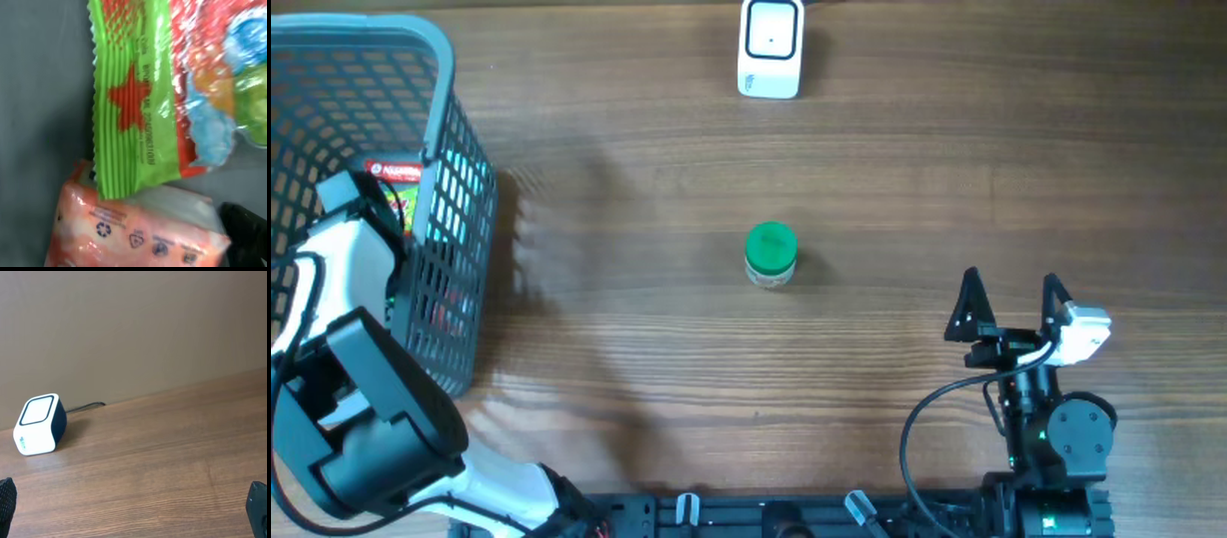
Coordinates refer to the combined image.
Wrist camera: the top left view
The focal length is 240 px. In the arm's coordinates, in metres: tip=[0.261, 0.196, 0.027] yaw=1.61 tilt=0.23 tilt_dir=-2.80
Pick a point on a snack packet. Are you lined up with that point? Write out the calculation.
Snack packet: pixel (131, 96)
Where the gripper would land: (99, 219)
Offset right in the image ≈ 0.009 m
Offset up in the image ≈ 0.050 m
Image right, in the arm's axes = (cos(yaw), sin(yaw)) = (cos(1.61), sin(1.61)) = (-0.039, 0.999)
Image up, in the arm's axes = (-sin(yaw), cos(yaw)) = (-0.999, -0.039)
Move = offset right · image right + offset up · image up = 0.009 · (-0.039, 0.999) + 0.050 · (-0.999, -0.039) = (-0.050, 0.007) m
New position = tip + move = (0.261, 0.196) + (-0.050, 0.007) = (0.211, 0.203) m
Distance to move = √((-0.050)² + 0.007²) = 0.050 m
Lined up (within 0.02 m)? 0.050 ≥ 0.02, so no
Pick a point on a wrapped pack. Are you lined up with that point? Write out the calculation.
Wrapped pack: pixel (138, 230)
Where the gripper would land: (99, 219)
Offset right in the image ≈ 0.012 m
Offset up in the image ≈ 0.011 m, after correcting for the viewing angle (in raw pixels, the point is below the landing spot)
Image right, in the arm's axes = (cos(yaw), sin(yaw)) = (cos(1.61), sin(1.61)) = (-0.039, 0.999)
Image up, in the arm's axes = (-sin(yaw), cos(yaw)) = (-0.999, -0.039)
Move = offset right · image right + offset up · image up = 0.012 · (-0.039, 0.999) + 0.011 · (-0.999, -0.039) = (-0.011, 0.012) m
New position = tip + move = (0.261, 0.196) + (-0.011, 0.012) = (0.250, 0.208) m
Distance to move = √((-0.011)² + 0.012²) = 0.016 m
Lined up (within 0.02 m)? 0.016 < 0.02, so yes
